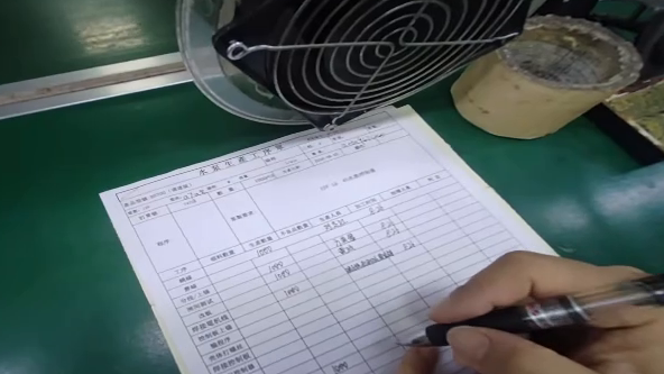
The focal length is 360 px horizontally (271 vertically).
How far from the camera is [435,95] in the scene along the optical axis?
0.922 feet

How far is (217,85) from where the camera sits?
0.180 m

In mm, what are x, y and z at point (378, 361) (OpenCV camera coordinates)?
(22, 116, 173)

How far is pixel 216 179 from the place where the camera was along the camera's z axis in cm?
21.4

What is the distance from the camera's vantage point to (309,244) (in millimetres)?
202

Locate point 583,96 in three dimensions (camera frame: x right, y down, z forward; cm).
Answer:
(13.3, -6.3, 22.9)

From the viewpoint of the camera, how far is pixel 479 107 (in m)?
0.260

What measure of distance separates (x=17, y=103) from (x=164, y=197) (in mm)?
146

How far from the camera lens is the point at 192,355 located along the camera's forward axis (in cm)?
15.8

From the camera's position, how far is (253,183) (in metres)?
0.217

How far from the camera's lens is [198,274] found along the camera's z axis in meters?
0.181

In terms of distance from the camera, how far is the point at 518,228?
22.9cm

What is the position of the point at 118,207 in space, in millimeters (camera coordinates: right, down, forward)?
(-126, 16, 191)
